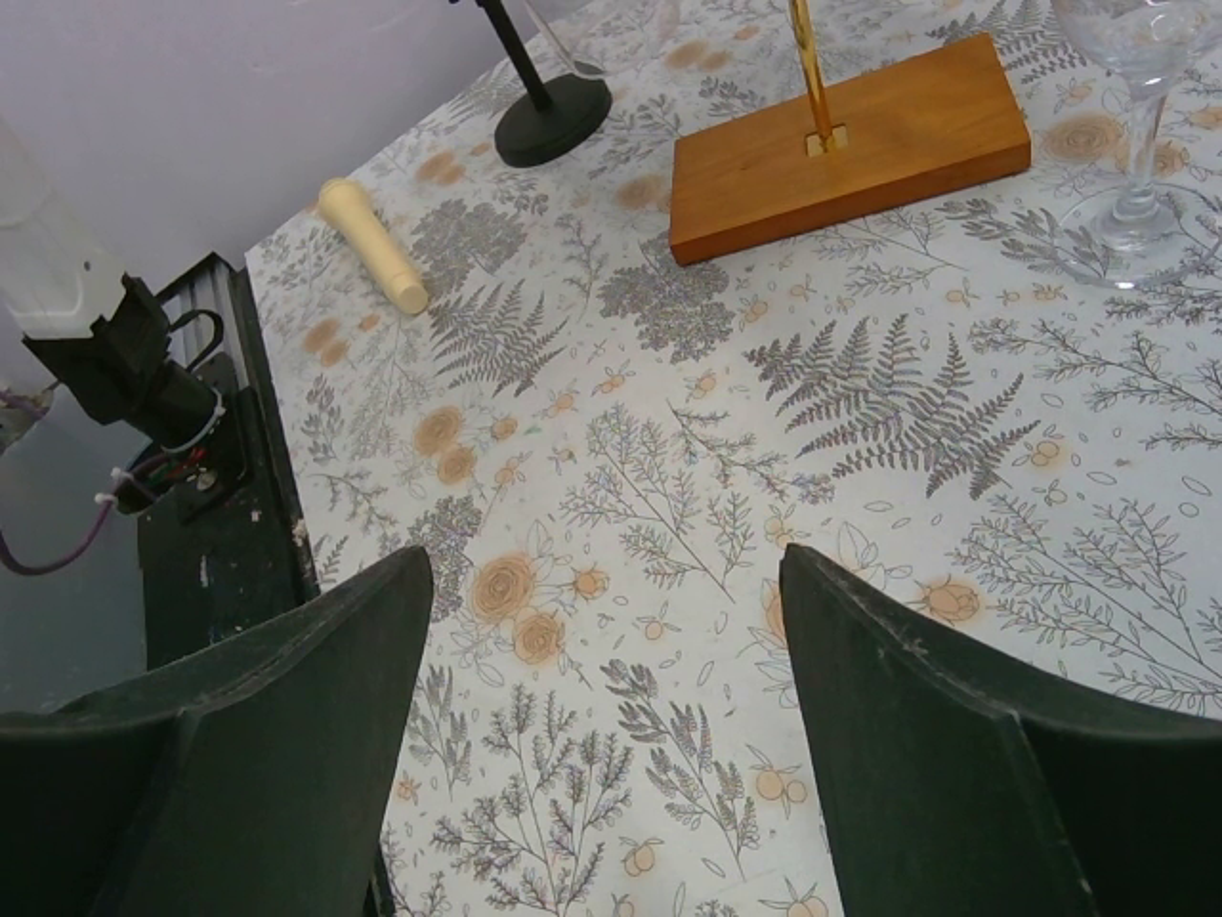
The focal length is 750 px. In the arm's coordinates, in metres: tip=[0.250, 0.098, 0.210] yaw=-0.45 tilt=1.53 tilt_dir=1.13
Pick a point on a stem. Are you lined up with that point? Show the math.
Stem: at (1138, 201)
Spot straight below the gripper: (807, 798)
Gap right in the picture ≈ 0.203 m
Gap up in the picture ≈ 0.241 m
Picture right, in the arm's axes = (cos(yaw), sin(yaw)) = (cos(-0.45), sin(-0.45)) = (0.900, -0.435)
Picture up, in the arm's axes = (-sin(yaw), cos(yaw)) = (0.435, 0.900)
Move = gap right · picture right + gap up · picture up = 0.203 · (0.900, -0.435) + 0.241 · (0.435, 0.900) = (0.288, 0.129) m
Target = tip + move = (0.250, 0.098) + (0.288, 0.129) = (0.538, 0.227) m
Length of the move = √(0.288² + 0.129²) = 0.316 m
Lined up (within 0.02 m)? 0.316 ≥ 0.02, so no
